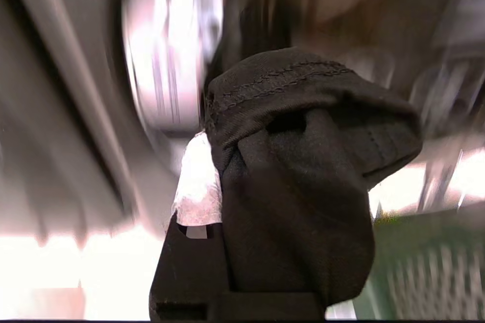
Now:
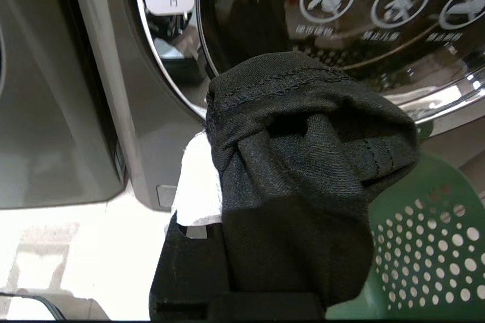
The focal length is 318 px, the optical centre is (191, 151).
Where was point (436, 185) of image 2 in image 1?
[462, 232]
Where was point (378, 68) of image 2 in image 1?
hidden
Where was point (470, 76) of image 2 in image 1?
out of view
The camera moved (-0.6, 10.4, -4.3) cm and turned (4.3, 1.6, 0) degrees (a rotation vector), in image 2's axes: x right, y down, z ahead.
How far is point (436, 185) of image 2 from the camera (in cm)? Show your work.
Match in image 1: (462, 232)
Lens distortion: too large to triangulate
Depth by eye ≈ 52.7 cm
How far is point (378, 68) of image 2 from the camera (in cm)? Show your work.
Match in image 1: hidden, so can't triangulate
Depth by eye ≈ 38.9 cm
